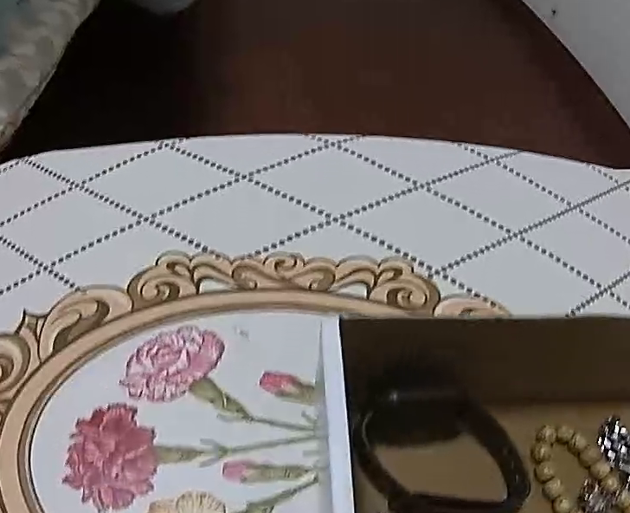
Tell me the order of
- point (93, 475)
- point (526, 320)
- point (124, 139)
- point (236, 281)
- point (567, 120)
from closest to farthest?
point (526, 320), point (93, 475), point (236, 281), point (124, 139), point (567, 120)

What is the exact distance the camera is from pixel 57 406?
0.712 ft

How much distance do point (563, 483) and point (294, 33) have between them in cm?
138.8

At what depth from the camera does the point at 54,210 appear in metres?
0.30

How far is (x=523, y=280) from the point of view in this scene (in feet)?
0.91

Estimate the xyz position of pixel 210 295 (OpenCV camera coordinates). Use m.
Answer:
(-0.051, 0.018, 0.260)

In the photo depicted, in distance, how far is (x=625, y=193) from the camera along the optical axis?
0.34m

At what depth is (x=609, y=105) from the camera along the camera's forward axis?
1154 millimetres

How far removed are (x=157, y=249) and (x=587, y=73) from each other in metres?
1.36

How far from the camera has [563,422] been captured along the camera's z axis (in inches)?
8.66

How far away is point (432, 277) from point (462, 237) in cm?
3.8

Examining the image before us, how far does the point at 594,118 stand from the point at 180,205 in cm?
127.1

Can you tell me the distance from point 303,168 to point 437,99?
97.8 centimetres

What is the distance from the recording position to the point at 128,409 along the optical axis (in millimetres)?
218

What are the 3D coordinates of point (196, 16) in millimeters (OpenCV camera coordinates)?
(-329, -741, 1459)

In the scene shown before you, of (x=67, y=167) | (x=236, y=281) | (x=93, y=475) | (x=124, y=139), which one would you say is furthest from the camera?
(x=124, y=139)

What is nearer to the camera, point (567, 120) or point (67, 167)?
point (67, 167)

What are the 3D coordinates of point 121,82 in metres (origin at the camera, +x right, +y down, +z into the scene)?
(-0.455, -0.449, 1.204)

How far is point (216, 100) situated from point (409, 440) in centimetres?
106.3

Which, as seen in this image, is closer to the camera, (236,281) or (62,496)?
(62,496)

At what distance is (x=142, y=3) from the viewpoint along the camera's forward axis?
0.90m

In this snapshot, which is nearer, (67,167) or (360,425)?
(360,425)

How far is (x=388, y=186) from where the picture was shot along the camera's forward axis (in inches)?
12.50
